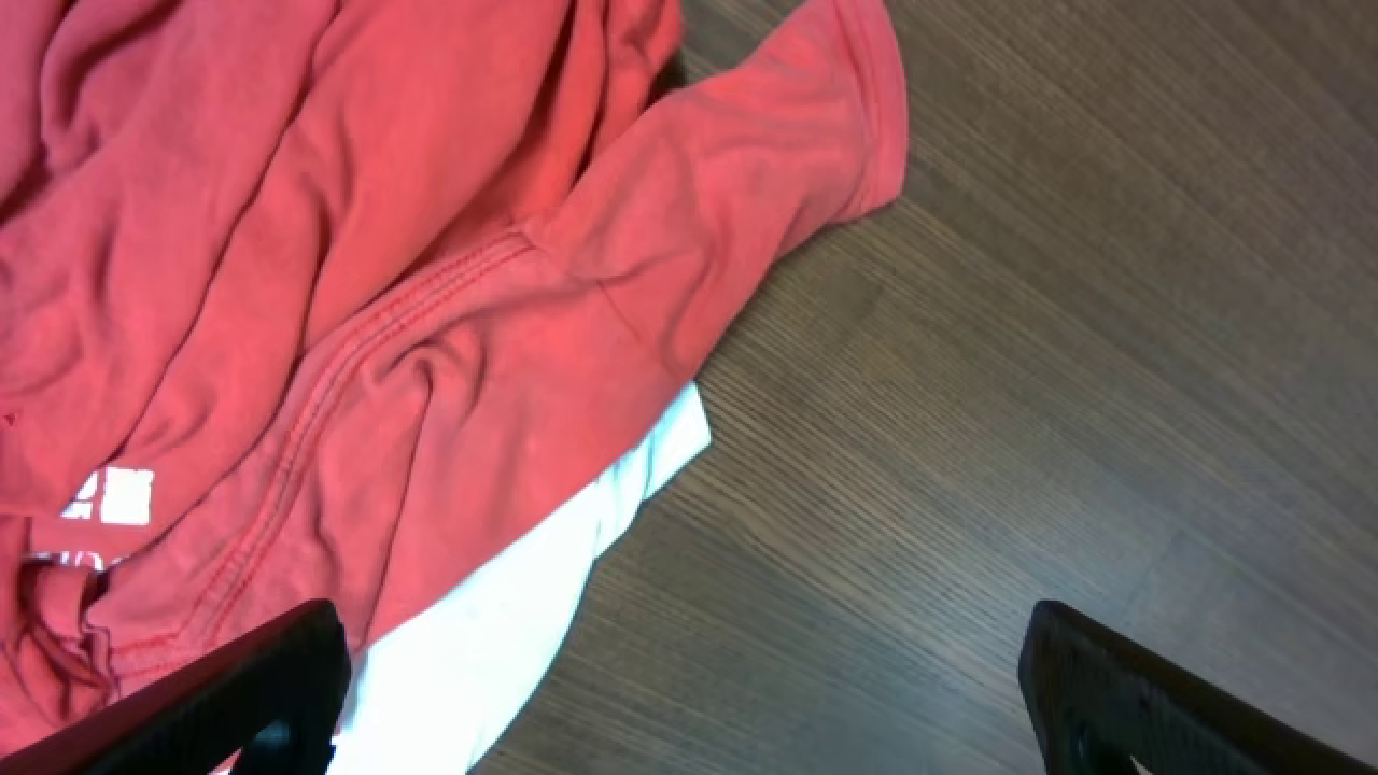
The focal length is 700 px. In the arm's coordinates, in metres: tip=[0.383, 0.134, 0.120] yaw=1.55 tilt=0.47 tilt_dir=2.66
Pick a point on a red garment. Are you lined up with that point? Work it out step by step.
Red garment: at (231, 192)
Going straight down, the gripper lands at: (598, 483)
Gap right in the image ≈ -0.092 m
Gap up in the image ≈ 0.078 m
Image right, in the arm's axes = (cos(yaw), sin(yaw)) = (cos(1.55), sin(1.55)) = (0.021, 1.000)
Image up, in the arm's axes = (-sin(yaw), cos(yaw)) = (-1.000, 0.021)
Move = gap right * image right + gap up * image up = -0.092 * (0.021, 1.000) + 0.078 * (-1.000, 0.021) = (-0.080, -0.090) m
Target = tip + move = (0.383, 0.134) + (-0.080, -0.090) = (0.303, 0.044) m
Distance to move = sqrt((-0.080)^2 + (-0.090)^2) = 0.120 m
Lined up (within 0.02 m)? 0.120 >= 0.02, so no
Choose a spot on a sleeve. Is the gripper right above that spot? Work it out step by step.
Sleeve: at (758, 158)
Going straight down, the gripper lands at: (598, 483)
Gap right in the image ≈ 0.045 m
Gap up in the image ≈ 0.098 m
Image right, in the arm's axes = (cos(yaw), sin(yaw)) = (cos(1.55), sin(1.55)) = (0.021, 1.000)
Image up, in the arm's axes = (-sin(yaw), cos(yaw)) = (-1.000, 0.021)
Move = gap right * image right + gap up * image up = 0.045 * (0.021, 1.000) + 0.098 * (-1.000, 0.021) = (-0.097, 0.047) m
Target = tip + move = (0.383, 0.134) + (-0.097, 0.047) = (0.286, 0.181) m
Distance to move = sqrt((-0.097)^2 + 0.047^2) = 0.108 m
Lined up (within 0.02 m)? 0.108 >= 0.02, so no
